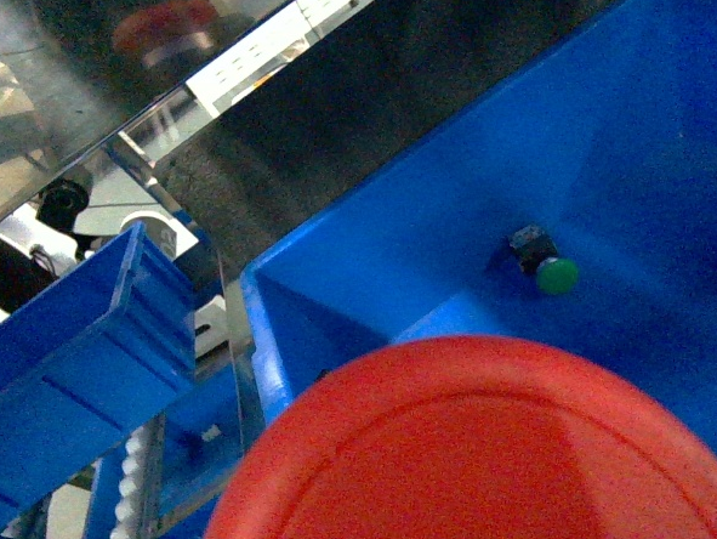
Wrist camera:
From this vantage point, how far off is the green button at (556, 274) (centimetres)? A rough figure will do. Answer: 43 centimetres
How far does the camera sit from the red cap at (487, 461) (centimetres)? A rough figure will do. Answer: 8 centimetres
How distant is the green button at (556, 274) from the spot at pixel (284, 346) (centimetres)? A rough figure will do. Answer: 25 centimetres
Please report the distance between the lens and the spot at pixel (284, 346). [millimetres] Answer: 344 millimetres
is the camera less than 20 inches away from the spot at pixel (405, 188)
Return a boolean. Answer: true
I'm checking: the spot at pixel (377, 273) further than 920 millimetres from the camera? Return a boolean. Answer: false
